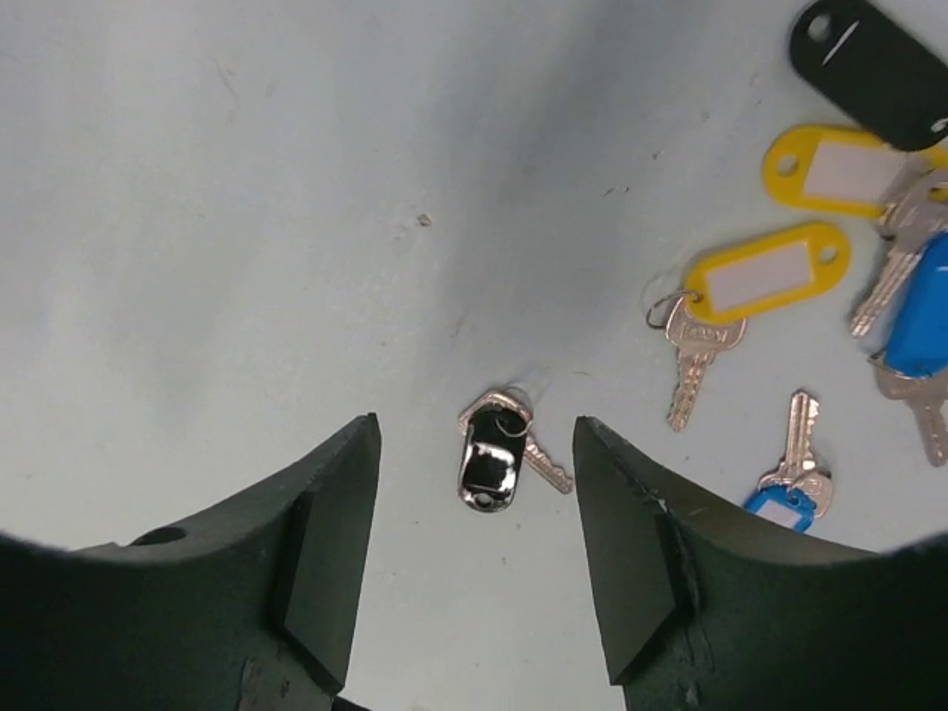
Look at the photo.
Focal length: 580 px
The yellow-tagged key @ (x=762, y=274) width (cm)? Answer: 2.3 centimeters
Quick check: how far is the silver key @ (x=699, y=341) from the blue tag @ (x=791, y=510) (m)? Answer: 0.078 meters
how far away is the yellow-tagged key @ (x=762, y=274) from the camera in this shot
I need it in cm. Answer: 17.3 centimeters
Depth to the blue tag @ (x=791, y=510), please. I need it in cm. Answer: 21.0 centimeters
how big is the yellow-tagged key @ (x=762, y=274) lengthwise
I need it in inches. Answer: 1.7 inches
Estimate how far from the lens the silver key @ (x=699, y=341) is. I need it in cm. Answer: 18.7 centimeters
